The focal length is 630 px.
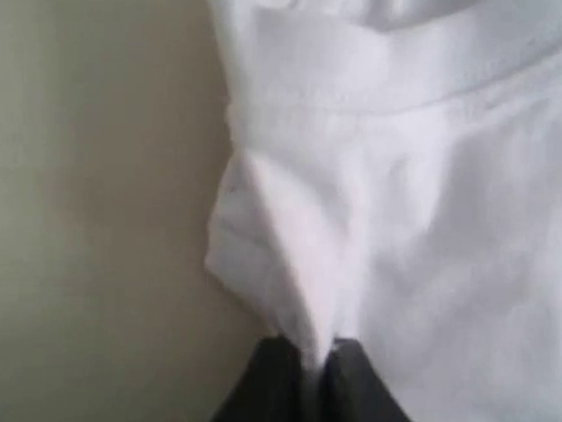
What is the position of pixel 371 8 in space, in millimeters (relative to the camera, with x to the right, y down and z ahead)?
(21, -47, 146)

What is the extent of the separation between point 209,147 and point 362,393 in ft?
0.22

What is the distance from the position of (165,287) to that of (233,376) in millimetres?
24

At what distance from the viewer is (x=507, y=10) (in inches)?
5.99

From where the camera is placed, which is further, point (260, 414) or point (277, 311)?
point (277, 311)

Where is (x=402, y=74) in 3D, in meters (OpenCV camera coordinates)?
(0.028, -0.032, 0.146)

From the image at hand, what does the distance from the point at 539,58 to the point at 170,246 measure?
99 mm

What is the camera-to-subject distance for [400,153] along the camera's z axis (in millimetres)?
145

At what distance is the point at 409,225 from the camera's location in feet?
0.47

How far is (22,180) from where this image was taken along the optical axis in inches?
5.15

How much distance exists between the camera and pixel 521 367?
142 mm

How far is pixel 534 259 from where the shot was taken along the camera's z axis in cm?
14.6

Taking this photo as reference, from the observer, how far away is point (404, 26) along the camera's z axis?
0.15m

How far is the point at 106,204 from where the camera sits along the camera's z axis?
13.3 centimetres

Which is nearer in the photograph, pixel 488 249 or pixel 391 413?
pixel 391 413

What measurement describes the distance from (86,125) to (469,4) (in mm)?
94

